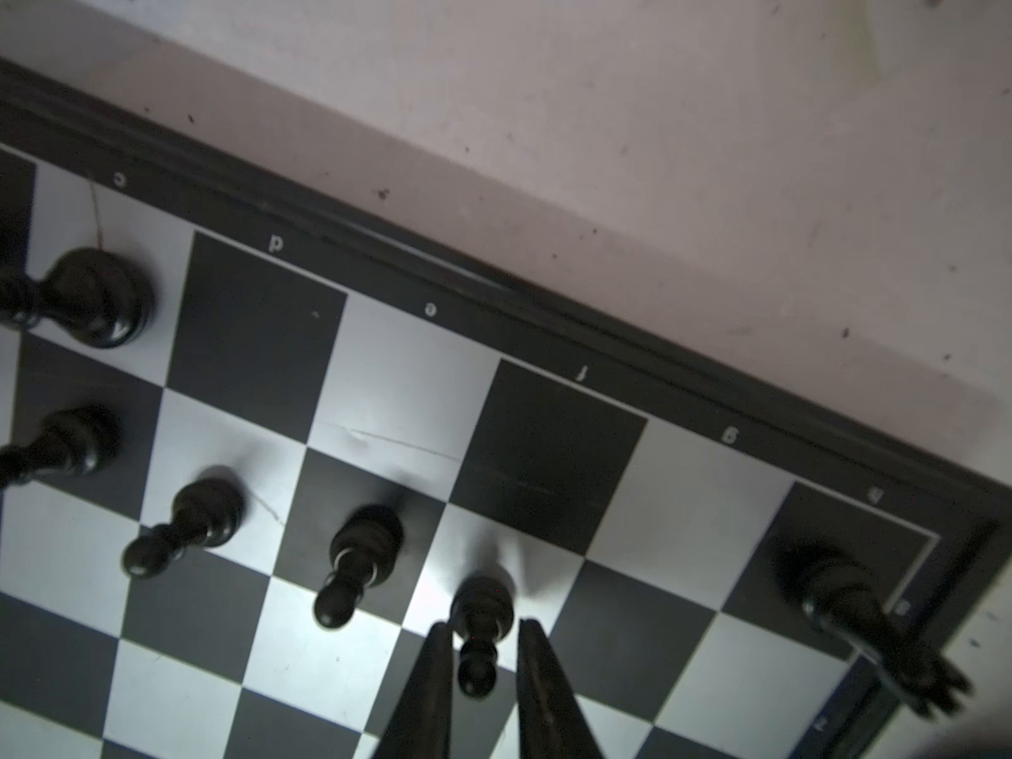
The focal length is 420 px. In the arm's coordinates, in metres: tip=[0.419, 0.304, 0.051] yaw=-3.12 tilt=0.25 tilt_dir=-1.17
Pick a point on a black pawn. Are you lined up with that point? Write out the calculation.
Black pawn: pixel (481, 611)
Where the gripper would land: (478, 645)
Error right in the image ≈ 0.000 m
Error up in the image ≈ 0.003 m
Image right, in the arm's axes = (cos(yaw), sin(yaw)) = (cos(-3.12), sin(-3.12)) = (-1.000, -0.022)
Image up, in the arm's axes = (-sin(yaw), cos(yaw)) = (0.022, -1.000)
Move = error right × image right + error up × image up = 0.000 × (-1.000, -0.022) + 0.003 × (0.022, -1.000) = (0.000, -0.003) m
Target = tip + move = (0.419, 0.304) + (0.000, -0.003) = (0.419, 0.301) m
Distance to move = √(0.000² + (-0.003)²) = 0.003 m
Lined up (within 0.02 m)? 0.003 < 0.02, so yes
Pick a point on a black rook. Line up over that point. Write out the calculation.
Black rook: pixel (841, 592)
Where the gripper would land: (478, 645)
Error right in the image ≈ 0.079 m
Error up in the image ≈ 0.012 m
Image right, in the arm's axes = (cos(yaw), sin(yaw)) = (cos(-3.12), sin(-3.12)) = (-1.000, -0.022)
Image up, in the arm's axes = (-sin(yaw), cos(yaw)) = (0.022, -1.000)
Move = error right × image right + error up × image up = 0.079 × (-1.000, -0.022) + 0.012 × (0.022, -1.000) = (-0.079, -0.014) m
Target = tip + move = (0.419, 0.304) + (-0.079, -0.014) = (0.340, 0.290) m
Distance to move = √((-0.079)² + (-0.014)²) = 0.080 m
Already lined up (within 0.02 m)? 0.080 ≥ 0.02, so no
